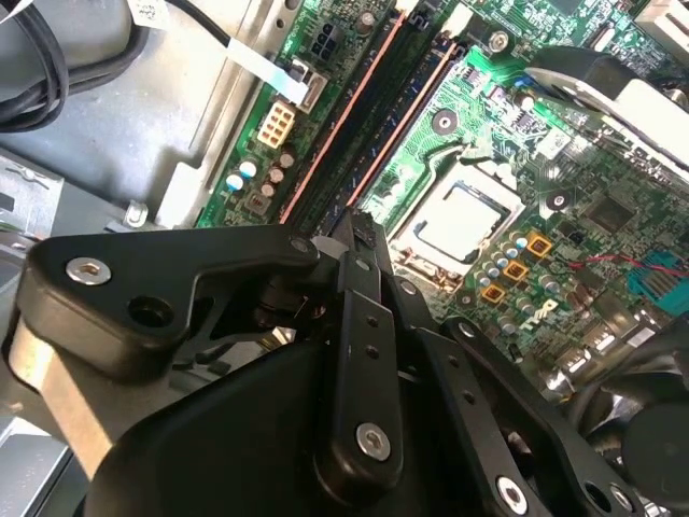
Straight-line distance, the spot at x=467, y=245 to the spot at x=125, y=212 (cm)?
Around 18.5 cm, point to point.
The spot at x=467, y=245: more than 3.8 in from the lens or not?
yep
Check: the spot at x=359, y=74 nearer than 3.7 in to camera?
nope
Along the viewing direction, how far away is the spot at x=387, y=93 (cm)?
Close to 18.9 cm.
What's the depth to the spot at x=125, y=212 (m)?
About 0.229 m from the camera.
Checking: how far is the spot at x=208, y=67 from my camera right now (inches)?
Maybe 8.0 in.
